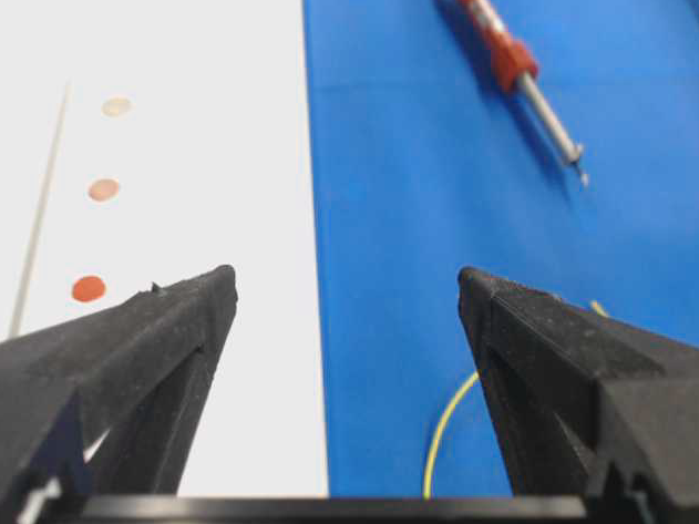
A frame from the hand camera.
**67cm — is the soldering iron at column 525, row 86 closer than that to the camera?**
Yep.

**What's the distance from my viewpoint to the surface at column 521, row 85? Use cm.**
Roughly 44.5cm.

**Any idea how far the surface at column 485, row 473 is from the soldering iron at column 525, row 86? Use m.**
Roughly 0.242m.

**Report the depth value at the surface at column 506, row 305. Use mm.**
Roughly 121mm.

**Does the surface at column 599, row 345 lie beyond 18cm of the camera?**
Nope.

